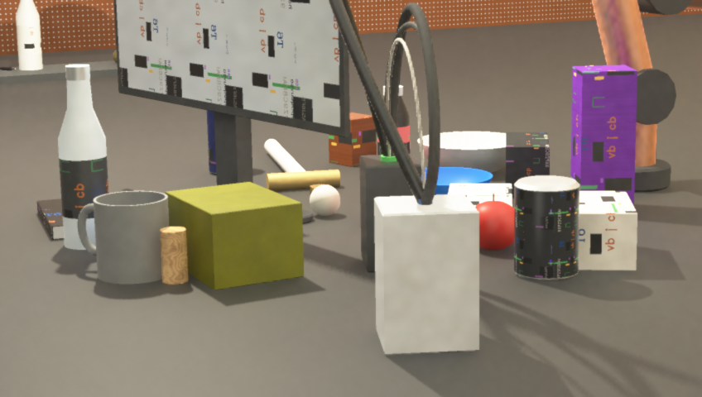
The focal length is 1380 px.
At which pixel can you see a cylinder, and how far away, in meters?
(174, 255), 1.579 meters

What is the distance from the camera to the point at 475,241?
1306 millimetres

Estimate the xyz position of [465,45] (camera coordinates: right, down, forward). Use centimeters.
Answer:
(34.8, -46.6, 420.1)

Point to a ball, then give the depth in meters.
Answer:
[324,200], 1.900 meters

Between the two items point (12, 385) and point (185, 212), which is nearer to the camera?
point (12, 385)

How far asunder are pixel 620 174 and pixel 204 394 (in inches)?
33.65

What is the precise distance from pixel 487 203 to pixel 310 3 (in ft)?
1.08

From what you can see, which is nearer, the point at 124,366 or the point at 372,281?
the point at 124,366

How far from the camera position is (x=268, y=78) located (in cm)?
178.6

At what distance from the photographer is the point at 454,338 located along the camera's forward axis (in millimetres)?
1324

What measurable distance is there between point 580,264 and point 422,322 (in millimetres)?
359

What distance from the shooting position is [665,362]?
1.29 metres

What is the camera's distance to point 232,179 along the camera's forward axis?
1910 millimetres

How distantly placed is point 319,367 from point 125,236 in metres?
0.39

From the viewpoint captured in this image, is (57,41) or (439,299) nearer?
(439,299)

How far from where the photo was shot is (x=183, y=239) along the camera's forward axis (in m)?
1.58

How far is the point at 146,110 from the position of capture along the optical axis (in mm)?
2963

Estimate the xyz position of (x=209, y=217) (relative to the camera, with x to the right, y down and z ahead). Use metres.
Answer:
(-0.158, 0.022, 1.548)

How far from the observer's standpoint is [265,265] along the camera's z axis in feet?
5.20
